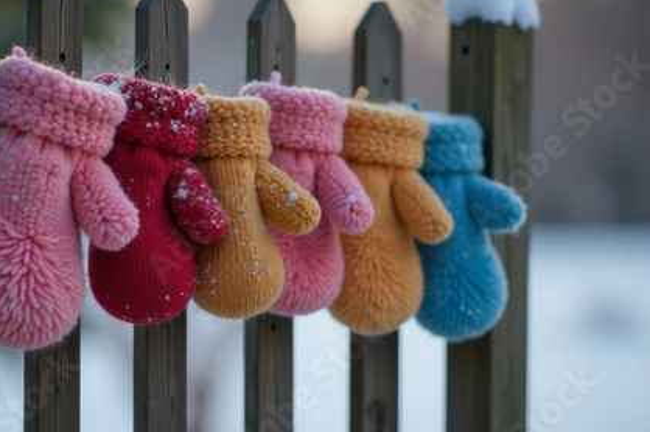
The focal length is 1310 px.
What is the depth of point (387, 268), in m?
1.061
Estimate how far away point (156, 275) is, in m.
0.884
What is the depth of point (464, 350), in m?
1.291
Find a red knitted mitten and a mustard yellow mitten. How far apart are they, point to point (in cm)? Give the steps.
Red knitted mitten: pixel (157, 202), depth ~ 89.9 cm
Mustard yellow mitten: pixel (395, 216), depth ~ 107.6 cm
Offset across the image ~ 18.2 cm
Depth offset = 107.6 - 89.9 = 17.7 cm
Straight-line distance = sqrt(offset across the image**2 + depth offset**2) = sqrt(18.2**2 + 17.7**2) = 25.4 cm
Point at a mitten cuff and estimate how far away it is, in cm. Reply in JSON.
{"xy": [55, 104], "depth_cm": 83.9}
